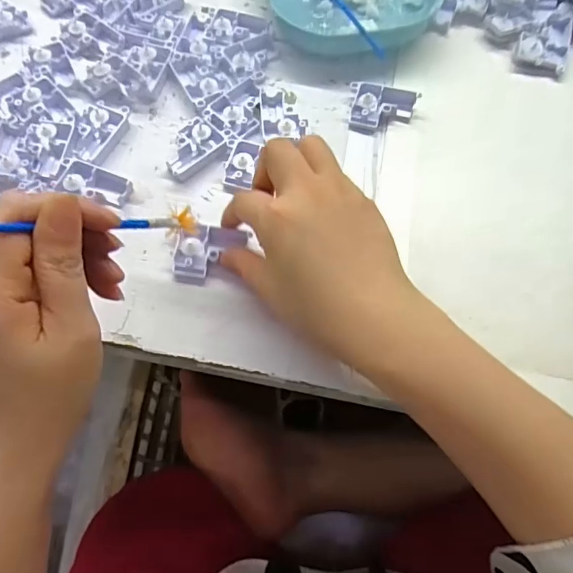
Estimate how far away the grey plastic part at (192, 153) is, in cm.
35.3
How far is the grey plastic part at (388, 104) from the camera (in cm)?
36.9
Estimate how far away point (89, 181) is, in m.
0.33
